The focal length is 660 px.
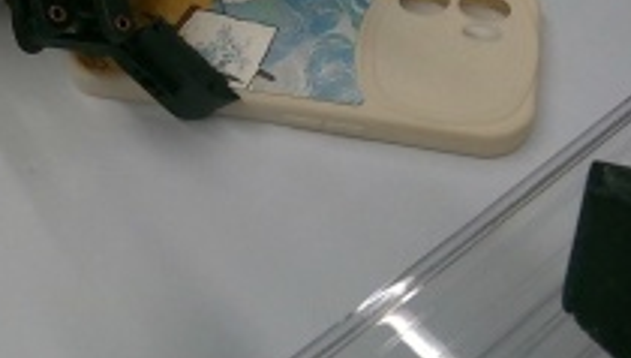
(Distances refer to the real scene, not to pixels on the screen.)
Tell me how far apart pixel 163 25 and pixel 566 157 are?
13.4 cm

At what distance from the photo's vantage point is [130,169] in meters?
0.223

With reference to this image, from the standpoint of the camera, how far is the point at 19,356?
0.600 feet

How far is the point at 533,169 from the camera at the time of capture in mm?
220

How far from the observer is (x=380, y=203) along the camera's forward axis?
0.213 meters

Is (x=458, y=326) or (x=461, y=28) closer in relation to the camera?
(x=458, y=326)

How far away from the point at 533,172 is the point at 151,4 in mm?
153

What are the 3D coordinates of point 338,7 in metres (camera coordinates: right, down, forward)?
(0.008, -0.065, 0.250)

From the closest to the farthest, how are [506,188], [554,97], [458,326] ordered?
1. [458,326]
2. [506,188]
3. [554,97]

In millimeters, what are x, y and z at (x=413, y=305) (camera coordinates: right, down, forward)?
(26, 35, 193)

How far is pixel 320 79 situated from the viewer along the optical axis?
0.228 meters

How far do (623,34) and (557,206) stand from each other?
0.083 metres

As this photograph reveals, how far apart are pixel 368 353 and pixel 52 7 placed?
0.136 metres

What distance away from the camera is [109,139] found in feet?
0.760

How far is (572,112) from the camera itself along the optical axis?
23.4 centimetres

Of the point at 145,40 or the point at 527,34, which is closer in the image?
the point at 145,40

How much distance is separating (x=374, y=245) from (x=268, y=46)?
0.083 metres

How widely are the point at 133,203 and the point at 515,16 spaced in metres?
0.150

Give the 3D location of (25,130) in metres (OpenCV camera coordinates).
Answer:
(-0.111, -0.018, 0.235)

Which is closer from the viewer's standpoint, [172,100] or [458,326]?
[458,326]

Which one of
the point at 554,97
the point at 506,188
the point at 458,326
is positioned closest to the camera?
the point at 458,326

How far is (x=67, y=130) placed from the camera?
0.235 metres

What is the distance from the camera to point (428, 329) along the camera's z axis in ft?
0.619
